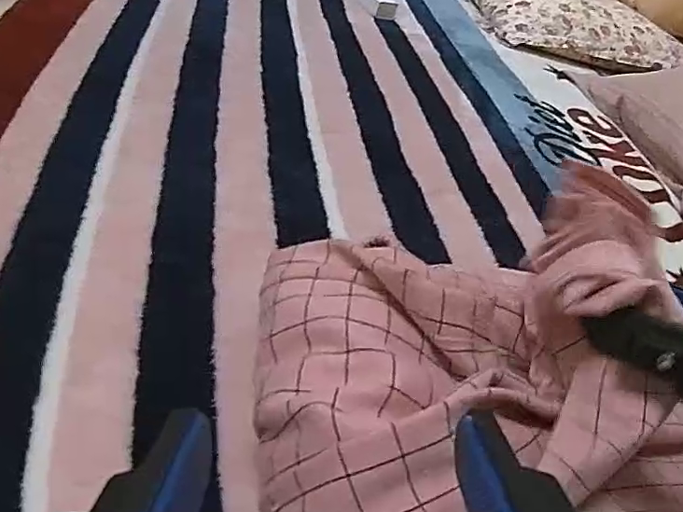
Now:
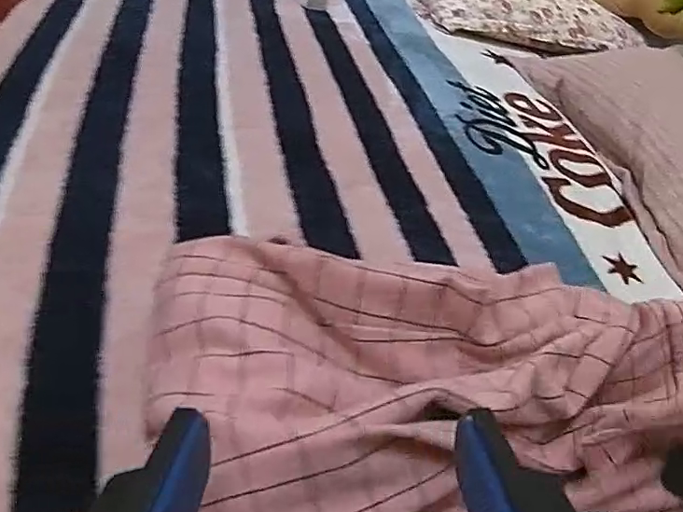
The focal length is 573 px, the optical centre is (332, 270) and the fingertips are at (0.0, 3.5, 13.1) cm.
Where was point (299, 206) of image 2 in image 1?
[391, 211]
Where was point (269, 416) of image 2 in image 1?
[369, 410]
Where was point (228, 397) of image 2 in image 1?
[333, 392]
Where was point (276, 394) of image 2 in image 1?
[378, 389]
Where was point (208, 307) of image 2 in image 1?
[314, 308]
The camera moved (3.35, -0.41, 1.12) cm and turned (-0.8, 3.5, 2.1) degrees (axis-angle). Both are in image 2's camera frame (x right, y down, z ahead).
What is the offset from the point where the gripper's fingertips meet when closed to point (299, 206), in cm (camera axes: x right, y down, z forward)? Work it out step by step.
Match in image 1: (391, 211)
Lens distortion: small
Corrected for the turn = (391, 211) rotated by (0.8, -3.5, -2.1) degrees = (354, 202)
Disparity in x = 354 - 299 = 55 px
Pixels from centre = 354 - 332 = 22 px
Depth = (focal length * move right - pixels from centre * move ahead) / disparity = (573 * 3.35 - 22 * 1.12) / 55 = (1919.55 - 24.64) / 55 = 1894.91 / 55 = 34.5 cm
Right of the camera = (x - centre x) * depth / focal length = (299 - 332) * 34.5 / 573 = -2.0 cm
Down from the camera = (y - centre y) * depth / focal length = (206 - 270) * 34.5 / 573 = -3.9 cm
Offset = (right, down, depth) - fingertips = (-2.0, -3.9, 34.5) - (0.0, 3.5, 13.1) = (-2.0, -7.4, 21.4) cm
Would the fingertips close on that exact spot? no
